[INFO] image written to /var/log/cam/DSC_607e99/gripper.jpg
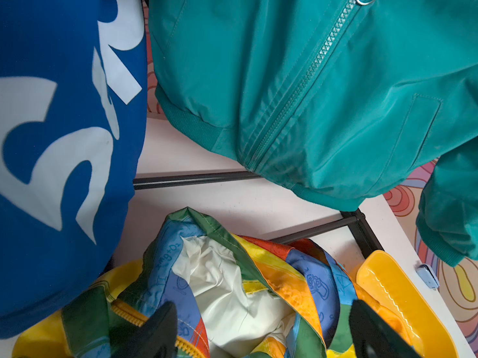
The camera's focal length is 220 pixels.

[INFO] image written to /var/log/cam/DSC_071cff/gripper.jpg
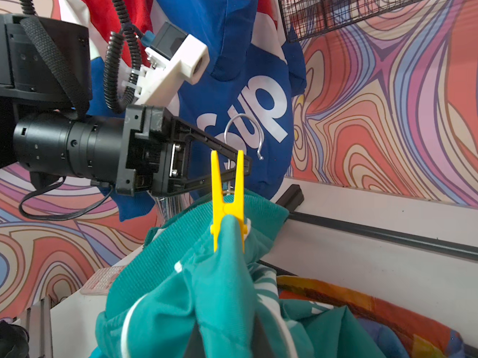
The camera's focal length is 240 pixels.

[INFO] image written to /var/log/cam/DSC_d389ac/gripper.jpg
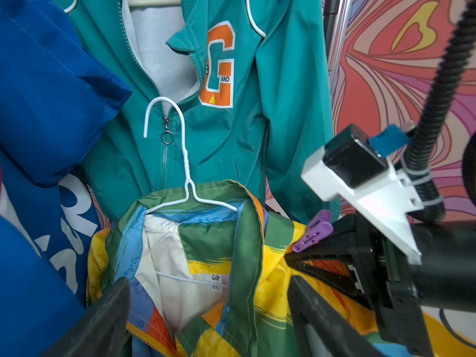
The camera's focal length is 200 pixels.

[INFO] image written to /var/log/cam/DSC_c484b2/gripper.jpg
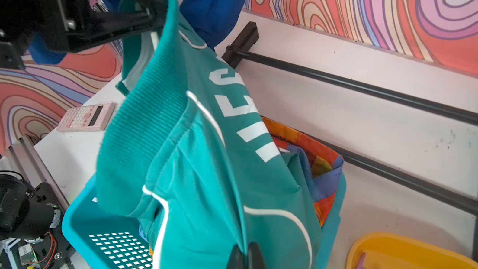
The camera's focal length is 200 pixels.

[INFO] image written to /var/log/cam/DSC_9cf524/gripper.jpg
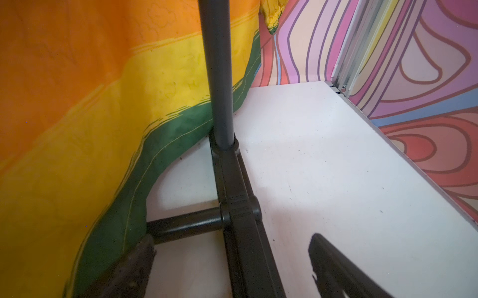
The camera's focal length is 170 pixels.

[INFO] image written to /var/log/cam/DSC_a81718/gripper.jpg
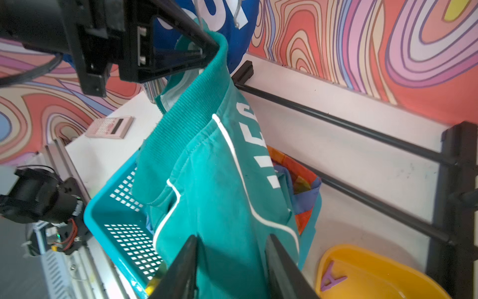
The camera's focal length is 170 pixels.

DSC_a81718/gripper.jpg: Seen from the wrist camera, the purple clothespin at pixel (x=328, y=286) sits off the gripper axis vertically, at 23.0 cm down.
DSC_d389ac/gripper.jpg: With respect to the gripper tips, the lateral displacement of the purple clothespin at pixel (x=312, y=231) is 9.9 cm to the right.
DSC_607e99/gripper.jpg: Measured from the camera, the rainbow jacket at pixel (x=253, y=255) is 26.5 cm away.
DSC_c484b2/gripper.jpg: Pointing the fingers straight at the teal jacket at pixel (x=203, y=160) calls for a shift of 2.4 cm to the left and 2.7 cm up.
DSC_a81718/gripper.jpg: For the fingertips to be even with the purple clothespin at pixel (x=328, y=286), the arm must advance 9.6 cm.
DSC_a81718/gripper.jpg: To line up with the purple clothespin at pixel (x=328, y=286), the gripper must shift right.
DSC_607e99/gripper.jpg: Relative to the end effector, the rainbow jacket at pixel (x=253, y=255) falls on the left.
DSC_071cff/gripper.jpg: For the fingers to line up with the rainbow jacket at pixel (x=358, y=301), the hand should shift 12.9 cm to the right.
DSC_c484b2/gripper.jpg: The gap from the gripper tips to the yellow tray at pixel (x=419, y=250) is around 29.2 cm.
